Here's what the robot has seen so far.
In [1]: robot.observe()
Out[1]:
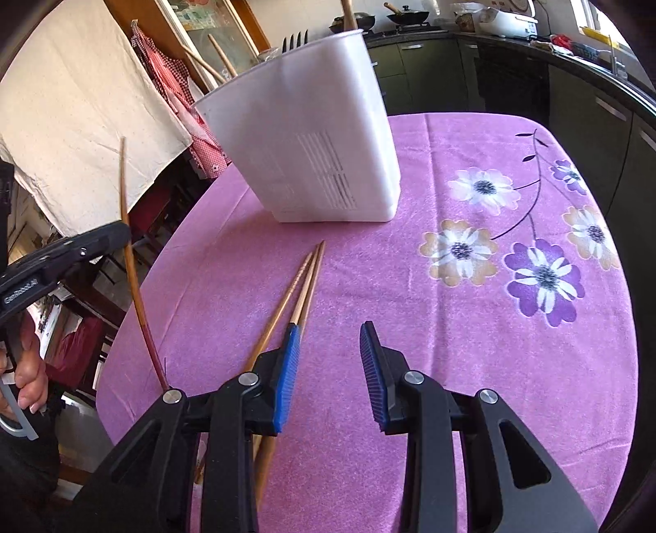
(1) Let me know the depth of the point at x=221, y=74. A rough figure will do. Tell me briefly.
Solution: Somewhere near 94cm.
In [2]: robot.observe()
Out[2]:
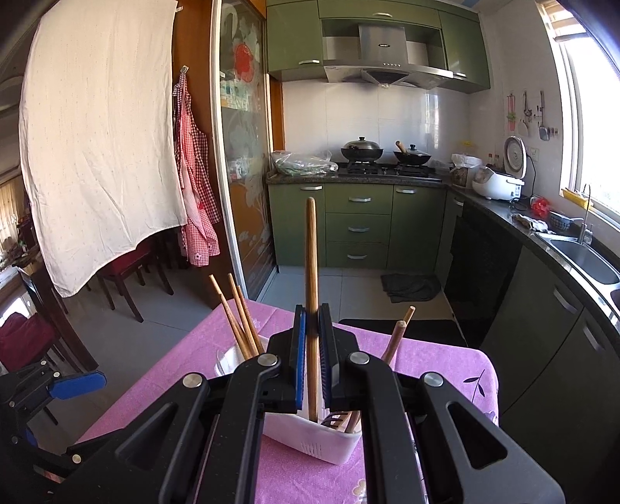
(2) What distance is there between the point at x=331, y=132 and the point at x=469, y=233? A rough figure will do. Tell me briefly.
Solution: Just about 140cm.
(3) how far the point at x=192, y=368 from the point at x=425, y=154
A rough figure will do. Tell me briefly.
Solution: They're about 183cm apart.
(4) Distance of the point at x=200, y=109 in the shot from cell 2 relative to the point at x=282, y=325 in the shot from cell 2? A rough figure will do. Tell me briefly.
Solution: Best guess: 111cm.
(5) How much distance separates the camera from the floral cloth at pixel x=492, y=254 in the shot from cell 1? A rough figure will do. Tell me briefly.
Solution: 16cm from the camera.
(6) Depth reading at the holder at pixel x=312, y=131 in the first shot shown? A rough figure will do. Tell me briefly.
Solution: Somewhere near 16cm.
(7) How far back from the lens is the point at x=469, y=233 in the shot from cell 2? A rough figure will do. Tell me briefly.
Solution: It's 109cm away.
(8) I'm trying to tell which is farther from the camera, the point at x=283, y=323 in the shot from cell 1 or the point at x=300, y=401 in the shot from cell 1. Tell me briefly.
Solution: the point at x=283, y=323 in the shot from cell 1
